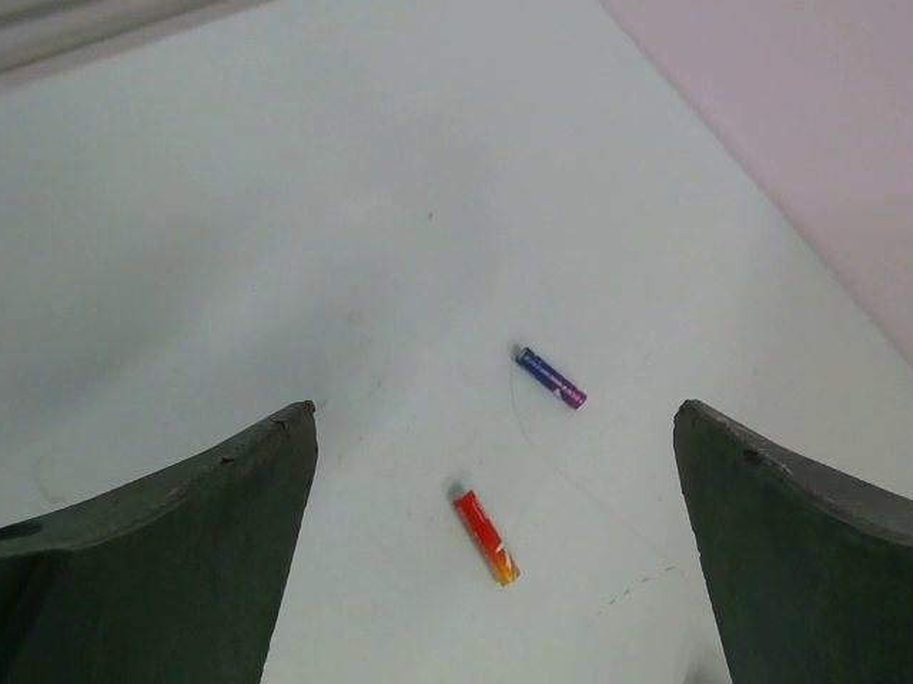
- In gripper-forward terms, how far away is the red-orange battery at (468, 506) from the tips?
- 3.7 cm
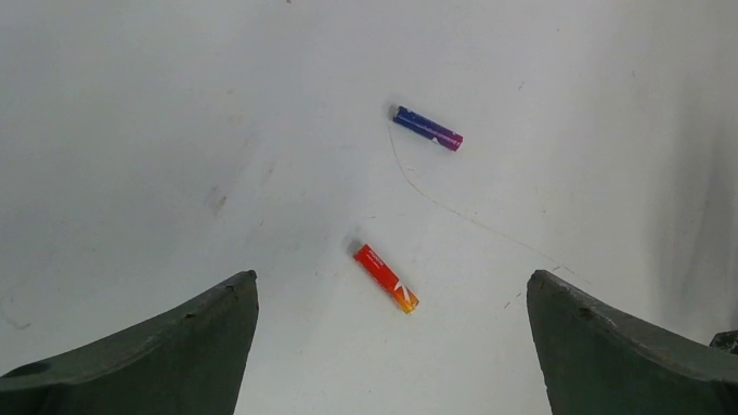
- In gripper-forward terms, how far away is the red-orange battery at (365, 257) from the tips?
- 6.4 cm
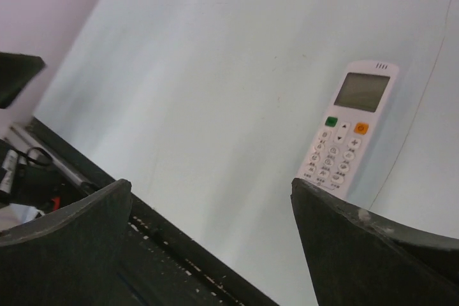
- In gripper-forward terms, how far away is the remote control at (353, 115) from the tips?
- 10.9 cm
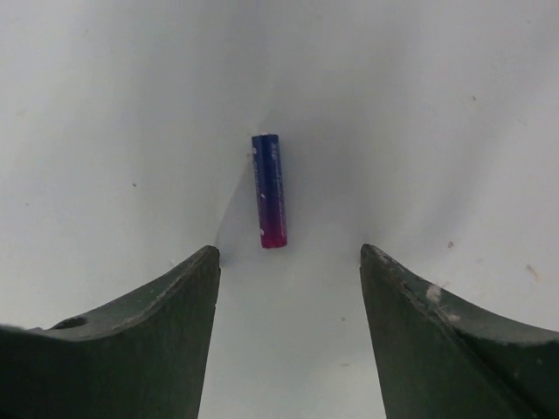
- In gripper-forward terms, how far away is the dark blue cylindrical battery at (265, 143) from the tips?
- 2.7 cm
